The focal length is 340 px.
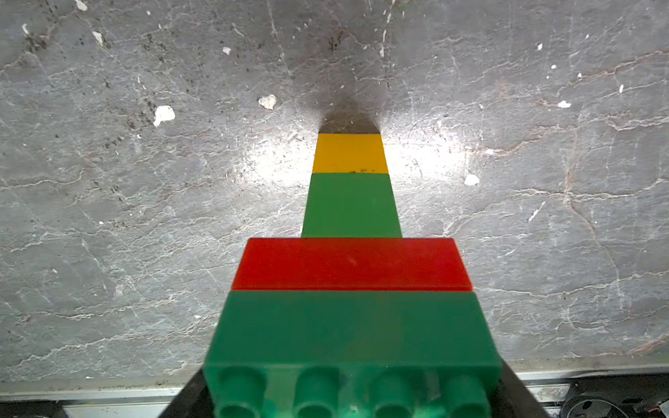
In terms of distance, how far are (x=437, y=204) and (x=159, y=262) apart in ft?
0.561

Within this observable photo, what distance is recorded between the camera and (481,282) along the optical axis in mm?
221

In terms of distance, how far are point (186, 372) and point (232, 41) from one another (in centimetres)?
23.4

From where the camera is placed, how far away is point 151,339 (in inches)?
10.11

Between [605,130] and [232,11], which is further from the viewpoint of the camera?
[605,130]

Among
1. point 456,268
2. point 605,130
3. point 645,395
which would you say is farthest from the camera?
point 645,395

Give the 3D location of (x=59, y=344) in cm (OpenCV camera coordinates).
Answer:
(-19.3, 8.8, 26.1)

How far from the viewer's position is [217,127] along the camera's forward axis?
17.1 cm

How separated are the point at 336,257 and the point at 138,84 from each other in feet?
0.426

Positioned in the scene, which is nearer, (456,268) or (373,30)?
(456,268)

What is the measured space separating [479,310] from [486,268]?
14.4 centimetres

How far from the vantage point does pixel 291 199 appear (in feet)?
0.630

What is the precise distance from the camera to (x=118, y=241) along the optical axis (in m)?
0.211

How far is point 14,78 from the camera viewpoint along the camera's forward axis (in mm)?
162

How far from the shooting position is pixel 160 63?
15.5 cm

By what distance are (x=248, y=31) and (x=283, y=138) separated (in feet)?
0.160

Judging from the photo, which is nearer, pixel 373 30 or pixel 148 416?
pixel 373 30

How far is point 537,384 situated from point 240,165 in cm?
27.7

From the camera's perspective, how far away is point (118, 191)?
0.193 metres

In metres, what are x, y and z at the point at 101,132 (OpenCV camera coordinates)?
(-0.115, -0.036, 0.175)

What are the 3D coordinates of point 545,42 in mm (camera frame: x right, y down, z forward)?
(96, -71, 144)

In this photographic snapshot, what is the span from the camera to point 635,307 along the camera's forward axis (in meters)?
0.231

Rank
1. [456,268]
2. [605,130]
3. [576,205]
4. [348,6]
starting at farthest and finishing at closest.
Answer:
[576,205] → [605,130] → [348,6] → [456,268]
